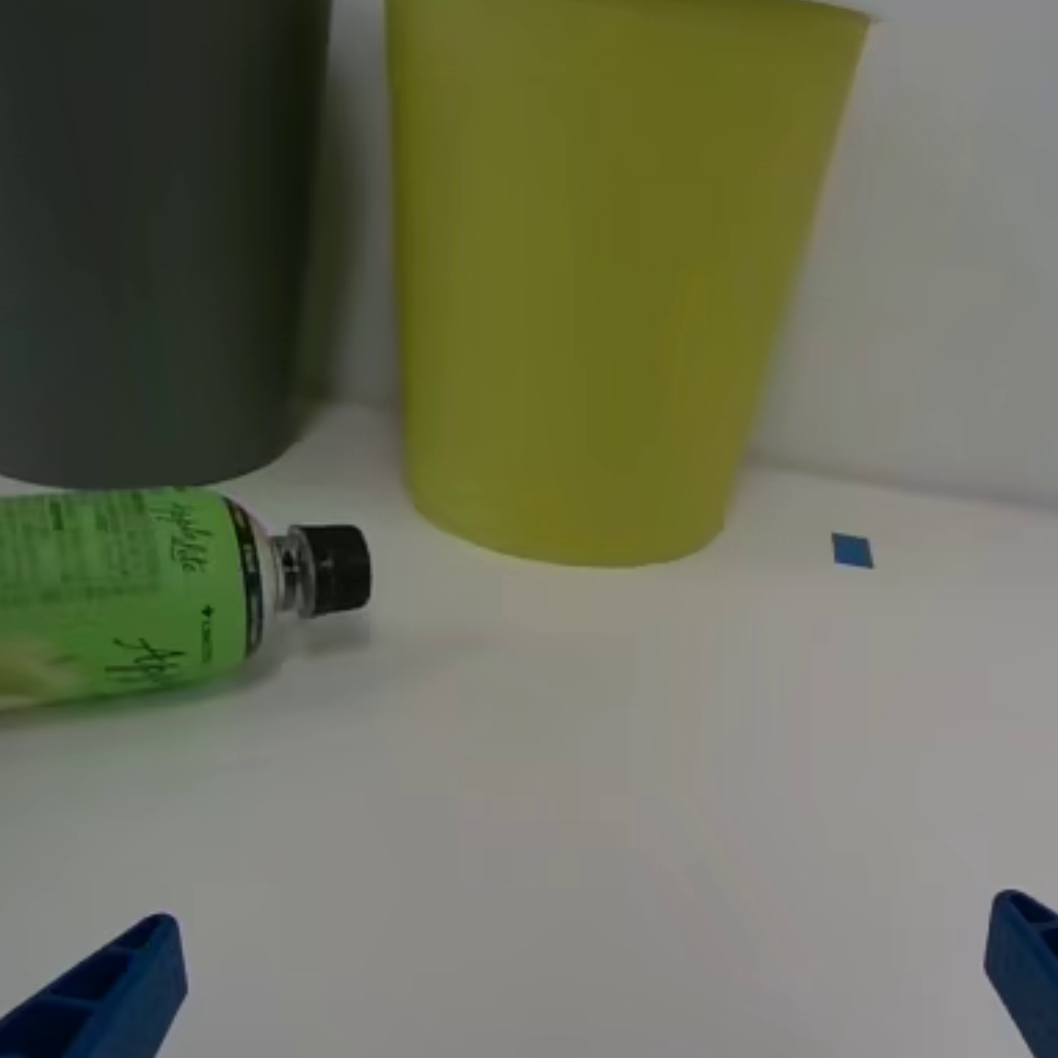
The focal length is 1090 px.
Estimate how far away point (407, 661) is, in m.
0.395
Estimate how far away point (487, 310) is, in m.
0.429
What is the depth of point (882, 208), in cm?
55.3
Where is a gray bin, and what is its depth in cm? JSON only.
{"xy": [122, 189], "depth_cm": 42.2}
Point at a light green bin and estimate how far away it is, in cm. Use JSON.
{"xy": [609, 258], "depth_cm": 40.7}
